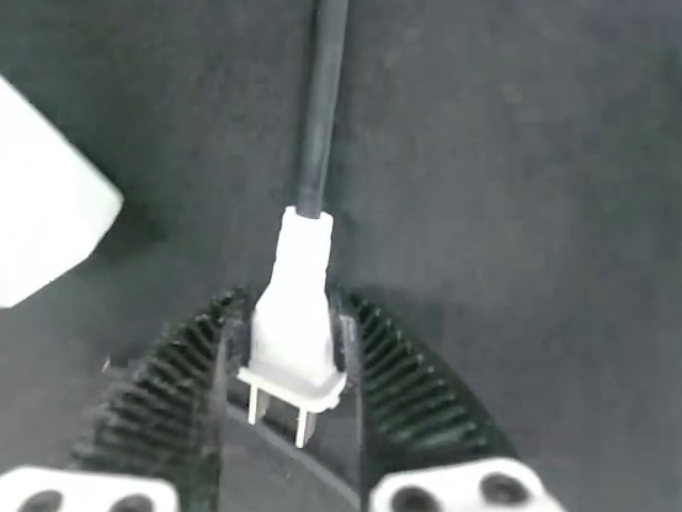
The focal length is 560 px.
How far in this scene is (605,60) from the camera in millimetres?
95

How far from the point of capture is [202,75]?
3.96 inches

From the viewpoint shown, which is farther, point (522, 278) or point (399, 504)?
point (522, 278)

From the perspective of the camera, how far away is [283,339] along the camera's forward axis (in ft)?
0.400

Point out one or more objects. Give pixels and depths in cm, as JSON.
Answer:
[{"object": "black mat", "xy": [547, 131], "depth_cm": 10.3}, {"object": "white two-prong plug", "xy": [294, 346], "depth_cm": 12.2}, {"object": "white block", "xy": [5, 217], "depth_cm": 10.8}]

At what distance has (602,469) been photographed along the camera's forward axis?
0.158 meters

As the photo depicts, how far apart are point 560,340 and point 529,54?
0.067 meters

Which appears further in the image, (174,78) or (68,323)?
(68,323)

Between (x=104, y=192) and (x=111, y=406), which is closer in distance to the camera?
(x=111, y=406)

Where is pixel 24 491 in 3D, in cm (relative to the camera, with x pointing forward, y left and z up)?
(7.5, 4.2, -3.2)

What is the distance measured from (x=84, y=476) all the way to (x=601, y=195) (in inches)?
3.96

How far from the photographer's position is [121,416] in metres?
0.090

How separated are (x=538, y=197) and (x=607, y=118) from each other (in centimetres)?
1.9

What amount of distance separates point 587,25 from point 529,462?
0.115m

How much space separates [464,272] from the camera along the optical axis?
12.2cm

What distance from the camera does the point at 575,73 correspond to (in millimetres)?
96

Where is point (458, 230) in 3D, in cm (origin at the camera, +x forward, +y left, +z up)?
(11.6, -2.4, 0.5)

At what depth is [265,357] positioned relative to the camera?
0.123 m
